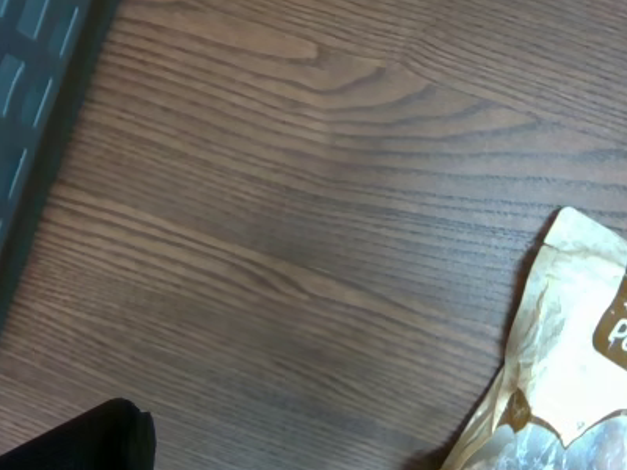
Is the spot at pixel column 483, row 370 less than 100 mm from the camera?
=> Nope
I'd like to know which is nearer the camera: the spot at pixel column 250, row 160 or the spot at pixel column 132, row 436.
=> The spot at pixel column 132, row 436
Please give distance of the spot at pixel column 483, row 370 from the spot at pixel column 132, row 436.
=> 222 mm
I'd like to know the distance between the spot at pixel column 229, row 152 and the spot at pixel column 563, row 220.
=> 191 mm
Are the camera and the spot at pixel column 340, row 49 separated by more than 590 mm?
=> Nope
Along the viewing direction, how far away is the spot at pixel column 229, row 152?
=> 301 mm
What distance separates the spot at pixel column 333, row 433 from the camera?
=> 286 mm
